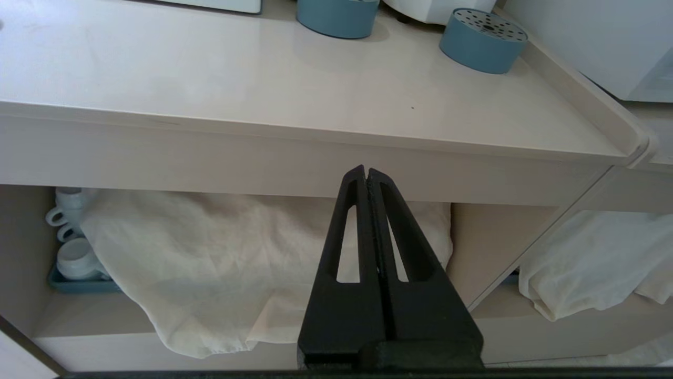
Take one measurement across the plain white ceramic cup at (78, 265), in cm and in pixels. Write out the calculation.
Real span ≈ 7.8 cm
Edges: (65, 243), (88, 280)
Span in pixels = √((88 - 65)² + (280 - 243)²) = 44 px
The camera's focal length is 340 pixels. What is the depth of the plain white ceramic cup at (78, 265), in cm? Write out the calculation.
Distance = focal length × real span / span in pixels = 340 × 7.8 / 44 = 60.3 cm
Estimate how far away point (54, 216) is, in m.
0.615
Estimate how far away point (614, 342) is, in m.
1.051
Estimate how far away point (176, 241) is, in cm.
60.7
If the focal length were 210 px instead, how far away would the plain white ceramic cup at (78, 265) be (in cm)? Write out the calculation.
Distance = focal length × real span / span in pixels = 210 × 7.8 / 44 = 37.2 cm
